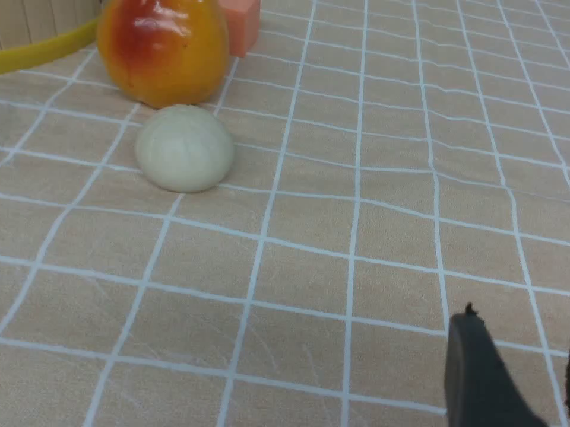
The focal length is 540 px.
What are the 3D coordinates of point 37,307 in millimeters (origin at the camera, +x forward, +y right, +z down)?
(239, -106, 41)

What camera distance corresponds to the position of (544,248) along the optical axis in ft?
0.994

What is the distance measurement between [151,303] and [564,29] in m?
0.515

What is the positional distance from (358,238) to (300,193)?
45 mm

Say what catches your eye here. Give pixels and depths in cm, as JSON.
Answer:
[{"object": "bun", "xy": [183, 147], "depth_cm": 28.3}]

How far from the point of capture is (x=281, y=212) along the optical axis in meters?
0.299

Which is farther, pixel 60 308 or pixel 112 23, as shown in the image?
pixel 112 23

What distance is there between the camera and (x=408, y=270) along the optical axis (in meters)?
0.279

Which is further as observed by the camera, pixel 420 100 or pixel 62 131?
pixel 420 100

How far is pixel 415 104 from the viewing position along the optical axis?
402mm

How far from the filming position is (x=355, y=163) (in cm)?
34.1

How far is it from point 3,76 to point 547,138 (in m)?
0.377

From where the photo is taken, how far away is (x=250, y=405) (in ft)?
0.712

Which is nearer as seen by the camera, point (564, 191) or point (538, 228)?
point (538, 228)

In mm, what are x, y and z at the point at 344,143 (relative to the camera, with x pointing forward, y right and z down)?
(355, 39, -47)

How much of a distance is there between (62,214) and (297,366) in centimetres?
14.2

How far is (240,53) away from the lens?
16.50 inches

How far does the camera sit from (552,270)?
0.957 ft
